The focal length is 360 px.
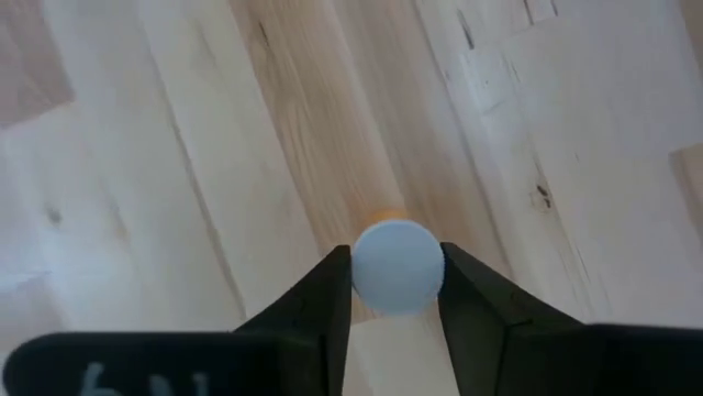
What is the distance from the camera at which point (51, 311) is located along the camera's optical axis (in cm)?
18.3

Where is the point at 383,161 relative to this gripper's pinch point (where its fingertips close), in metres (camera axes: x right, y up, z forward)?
(0.002, 0.036, 0.052)

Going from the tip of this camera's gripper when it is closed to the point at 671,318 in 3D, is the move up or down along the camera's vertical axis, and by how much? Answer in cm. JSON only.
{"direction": "down", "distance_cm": 3.3}

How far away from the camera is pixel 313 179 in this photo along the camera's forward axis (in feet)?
0.540

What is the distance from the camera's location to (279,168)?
166 millimetres

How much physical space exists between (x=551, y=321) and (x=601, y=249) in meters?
0.117

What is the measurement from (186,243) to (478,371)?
148 mm

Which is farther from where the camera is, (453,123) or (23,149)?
(23,149)

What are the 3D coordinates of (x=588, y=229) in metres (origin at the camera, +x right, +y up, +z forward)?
(0.101, -0.013, 0.154)

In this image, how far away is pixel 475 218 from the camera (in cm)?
15.8

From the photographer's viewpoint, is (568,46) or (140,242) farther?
(140,242)

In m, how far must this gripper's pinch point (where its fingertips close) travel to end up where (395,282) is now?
0.014

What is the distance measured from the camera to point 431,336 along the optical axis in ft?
0.538

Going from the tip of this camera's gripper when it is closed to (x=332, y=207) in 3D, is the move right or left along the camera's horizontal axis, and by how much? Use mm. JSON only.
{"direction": "left", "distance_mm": 22}

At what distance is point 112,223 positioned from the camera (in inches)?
6.94

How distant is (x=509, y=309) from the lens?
0.216 feet

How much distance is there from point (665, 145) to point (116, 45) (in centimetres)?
25.2

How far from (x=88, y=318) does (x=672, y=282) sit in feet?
0.908

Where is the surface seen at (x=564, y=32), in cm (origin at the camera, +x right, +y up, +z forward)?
(8.8, 7.1, 14.9)

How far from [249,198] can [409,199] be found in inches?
2.93

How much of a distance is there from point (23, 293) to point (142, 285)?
0.219ft

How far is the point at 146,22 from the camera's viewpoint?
0.167m

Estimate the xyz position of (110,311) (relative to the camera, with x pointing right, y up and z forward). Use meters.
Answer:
(-0.126, -0.057, 0.180)

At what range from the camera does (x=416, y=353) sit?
165 millimetres

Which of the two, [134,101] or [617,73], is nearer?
[617,73]
